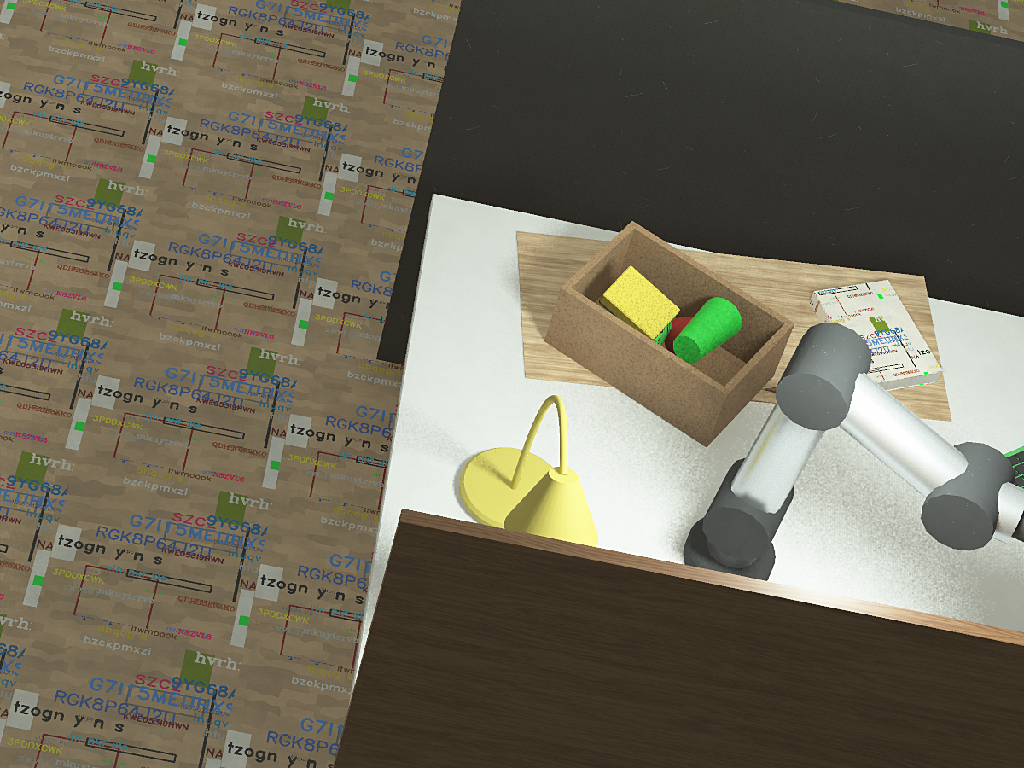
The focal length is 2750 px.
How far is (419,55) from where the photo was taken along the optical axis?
572.1cm

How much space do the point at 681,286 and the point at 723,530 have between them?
0.517m

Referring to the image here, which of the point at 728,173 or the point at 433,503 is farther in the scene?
the point at 728,173

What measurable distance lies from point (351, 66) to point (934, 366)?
181.4cm

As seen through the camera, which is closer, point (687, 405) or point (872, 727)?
point (872, 727)

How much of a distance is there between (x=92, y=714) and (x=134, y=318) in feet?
2.908

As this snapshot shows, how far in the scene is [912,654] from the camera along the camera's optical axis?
3.261 meters

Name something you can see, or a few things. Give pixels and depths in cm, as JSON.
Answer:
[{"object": "cup", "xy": [707, 330], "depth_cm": 409.0}]

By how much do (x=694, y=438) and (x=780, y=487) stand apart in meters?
0.348

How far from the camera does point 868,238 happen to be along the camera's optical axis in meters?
4.791

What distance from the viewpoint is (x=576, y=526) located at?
11.816ft

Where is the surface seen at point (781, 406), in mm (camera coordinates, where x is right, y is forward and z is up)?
(357, 3640, -30)

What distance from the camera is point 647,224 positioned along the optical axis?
15.796ft

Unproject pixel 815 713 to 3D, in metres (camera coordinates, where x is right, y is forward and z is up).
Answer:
(0.372, 3.364, -0.404)

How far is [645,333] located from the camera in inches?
160.93

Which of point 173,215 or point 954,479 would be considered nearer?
point 954,479

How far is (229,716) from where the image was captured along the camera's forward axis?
4542 mm

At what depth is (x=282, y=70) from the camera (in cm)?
560.8
